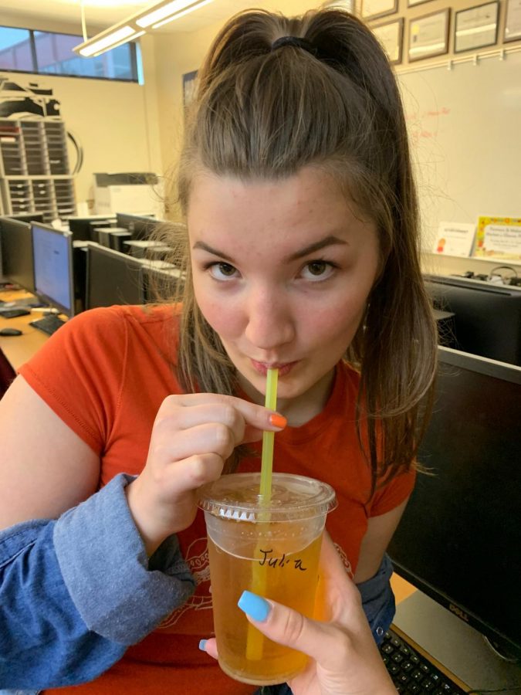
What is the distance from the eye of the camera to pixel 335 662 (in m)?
0.59

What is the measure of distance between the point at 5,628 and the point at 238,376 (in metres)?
0.47

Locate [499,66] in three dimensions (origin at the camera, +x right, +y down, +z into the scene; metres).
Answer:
(1.54, -1.81, 3.51)

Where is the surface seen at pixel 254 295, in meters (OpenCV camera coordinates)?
(-0.01, -0.06, 0.66)

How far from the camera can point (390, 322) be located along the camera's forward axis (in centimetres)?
93

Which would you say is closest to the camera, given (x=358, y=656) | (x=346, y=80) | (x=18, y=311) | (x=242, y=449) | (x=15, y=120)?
(x=358, y=656)

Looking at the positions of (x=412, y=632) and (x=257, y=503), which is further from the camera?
(x=412, y=632)

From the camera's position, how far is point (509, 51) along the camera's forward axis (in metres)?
3.44

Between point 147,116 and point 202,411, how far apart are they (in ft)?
23.3

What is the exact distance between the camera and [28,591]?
617 millimetres

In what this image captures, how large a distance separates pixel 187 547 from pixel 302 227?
19.3 inches

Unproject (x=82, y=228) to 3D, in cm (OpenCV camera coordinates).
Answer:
(-129, -86, 395)

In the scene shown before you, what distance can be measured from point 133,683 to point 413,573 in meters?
0.53

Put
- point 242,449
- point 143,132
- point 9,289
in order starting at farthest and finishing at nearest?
point 143,132, point 9,289, point 242,449

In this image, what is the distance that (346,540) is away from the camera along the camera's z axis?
902 millimetres

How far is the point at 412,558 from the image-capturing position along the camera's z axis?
3.37 ft

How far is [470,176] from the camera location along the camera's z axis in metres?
3.82

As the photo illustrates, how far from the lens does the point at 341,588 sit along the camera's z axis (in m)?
0.68

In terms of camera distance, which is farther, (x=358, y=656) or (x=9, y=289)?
(x=9, y=289)

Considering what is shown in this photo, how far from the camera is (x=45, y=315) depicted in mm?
3381

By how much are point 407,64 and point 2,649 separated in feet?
14.5

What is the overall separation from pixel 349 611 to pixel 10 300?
3.70 meters
